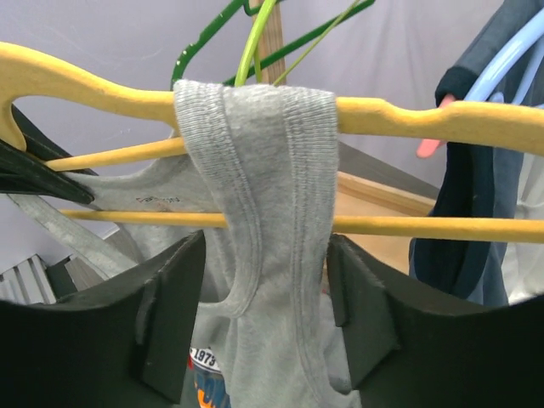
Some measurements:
Operator: I want to know how far the spot at pixel x=121, y=348 is from the camera. Answer in centimeters. Just the number.
Robot: 7.0
Operator: Looking at this photo, what's the depth of the shoulder strap at x=255, y=170 in centimeters? Just the number.
Robot: 11.3
Operator: From the camera, how far is the spot at pixel x=418, y=209 in centimeters? Just the number.
Robot: 65.8
Operator: The spot at pixel x=425, y=69 vs the spot at pixel x=243, y=237: how much deeper into the scene is the first in centimeters? Just the number.
Robot: 47.8
Operator: Report the depth value at the spot at pixel x=381, y=263. Answer in centimeters. Just the number.
Robot: 10.8
Operator: For this image, determine the depth of the spot at pixel x=86, y=185. Answer in centimeters. Just the number.
Robot: 21.9
Operator: Tell me if the spot at pixel x=382, y=201 is nearer to the camera than 100 centimeters.
Robot: Yes
